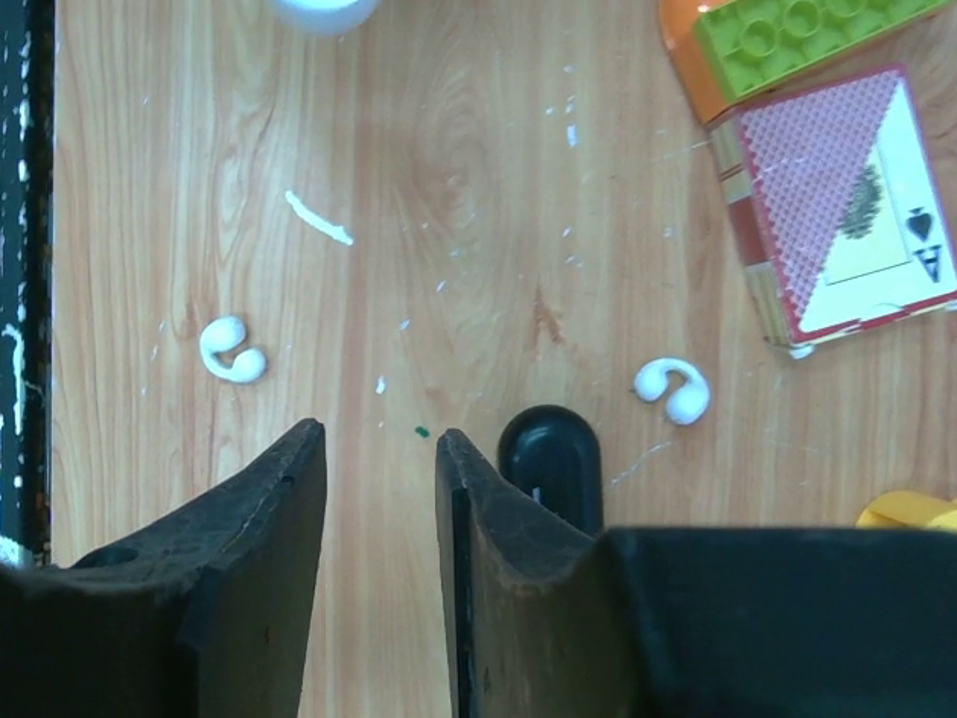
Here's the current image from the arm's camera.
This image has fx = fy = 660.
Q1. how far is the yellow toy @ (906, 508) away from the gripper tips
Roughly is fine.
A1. roughly 22 centimeters

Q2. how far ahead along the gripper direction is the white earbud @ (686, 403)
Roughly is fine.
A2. 6 centimeters ahead.

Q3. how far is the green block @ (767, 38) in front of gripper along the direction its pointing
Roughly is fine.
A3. 15 centimeters in the pointing direction.

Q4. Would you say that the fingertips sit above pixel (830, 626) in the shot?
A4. Yes.

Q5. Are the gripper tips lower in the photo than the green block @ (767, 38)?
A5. Yes.

